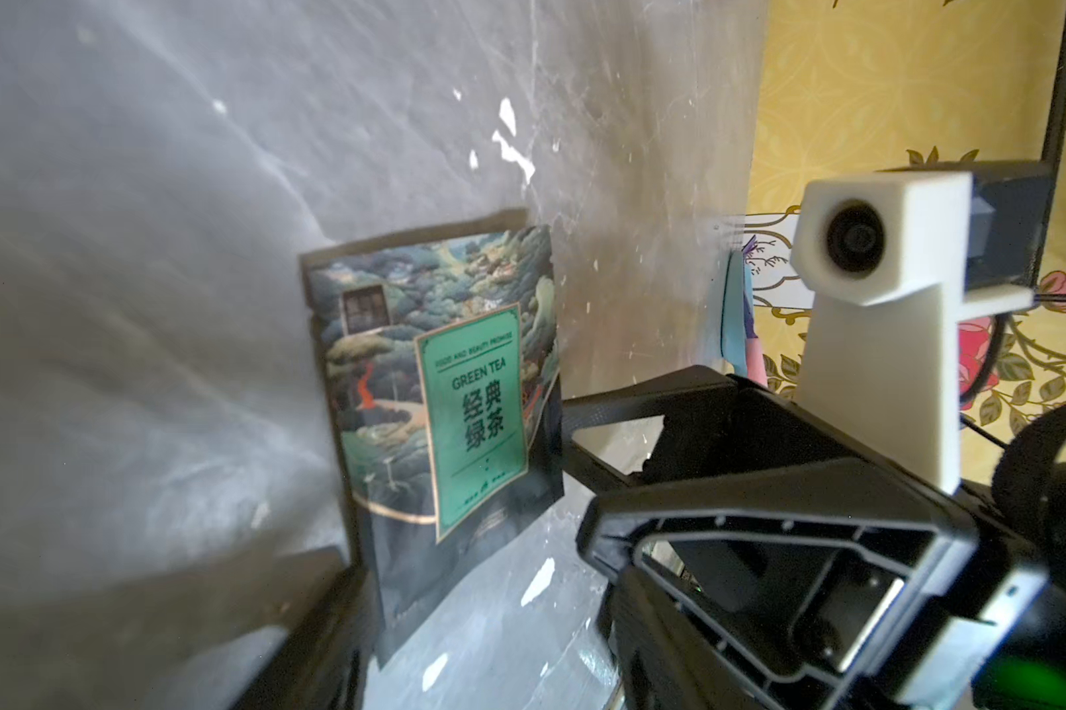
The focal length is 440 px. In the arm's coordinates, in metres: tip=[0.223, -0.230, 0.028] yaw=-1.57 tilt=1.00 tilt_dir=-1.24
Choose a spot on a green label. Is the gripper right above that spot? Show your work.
Green label: pixel (468, 355)
Spot straight below the gripper: (411, 554)
Gap right in the picture ≈ 0.020 m
Gap up in the picture ≈ 0.043 m
Picture right, in the arm's axes = (cos(yaw), sin(yaw)) = (cos(-1.57), sin(-1.57)) = (0.001, -1.000)
Picture up, in the arm's axes = (-sin(yaw), cos(yaw)) = (1.000, 0.001)
Move = gap right × picture right + gap up × picture up = 0.020 × (0.001, -1.000) + 0.043 × (1.000, 0.001) = (0.043, -0.020) m
Target = tip + move = (0.223, -0.230) + (0.043, -0.020) = (0.266, -0.250) m
Distance to move = √(0.043² + (-0.020)²) = 0.047 m
Lined up (within 0.02 m)? 0.047 ≥ 0.02, so no
